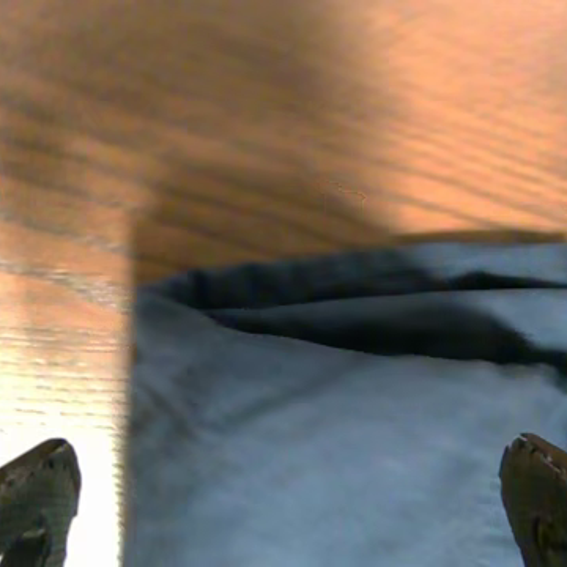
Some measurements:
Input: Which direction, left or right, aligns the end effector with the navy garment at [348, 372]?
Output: right
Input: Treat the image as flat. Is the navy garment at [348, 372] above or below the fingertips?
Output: above
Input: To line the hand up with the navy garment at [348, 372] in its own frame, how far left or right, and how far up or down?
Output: right by 2.3 cm and down by 4.7 cm
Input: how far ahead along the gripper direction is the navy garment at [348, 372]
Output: 9.4 cm
